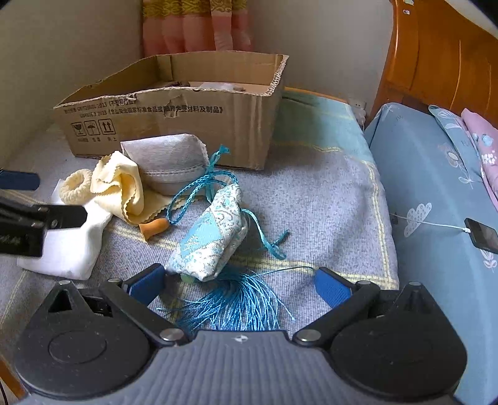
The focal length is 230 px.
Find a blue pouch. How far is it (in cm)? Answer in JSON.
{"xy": [211, 234], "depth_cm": 14.0}
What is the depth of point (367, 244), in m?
0.169
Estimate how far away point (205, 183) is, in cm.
17.5
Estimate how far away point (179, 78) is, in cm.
37.8
